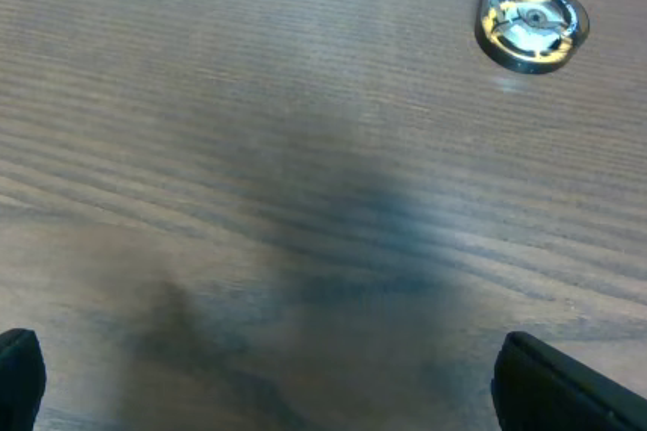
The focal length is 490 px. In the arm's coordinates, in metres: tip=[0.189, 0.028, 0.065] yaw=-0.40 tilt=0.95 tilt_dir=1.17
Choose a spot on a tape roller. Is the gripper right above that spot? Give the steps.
Tape roller: pixel (531, 18)
Spot straight below the gripper: (260, 395)
Gap right in the picture ≈ 0.123 m
Gap up in the picture ≈ 0.159 m
Picture right, in the arm's axes = (cos(yaw), sin(yaw)) = (cos(-0.40), sin(-0.40)) = (0.921, -0.389)
Picture up, in the arm's axes = (-sin(yaw), cos(yaw)) = (0.389, 0.921)
Move = gap right × picture right + gap up × picture up = 0.123 × (0.921, -0.389) + 0.159 × (0.389, 0.921) = (0.175, 0.099) m
Goal = tip + move = (0.189, 0.028) + (0.175, 0.099) = (0.364, 0.127) m
Distance to move = √(0.175² + 0.099²) = 0.201 m
Lined up (within 0.02 m)? 0.201 ≥ 0.02, so no
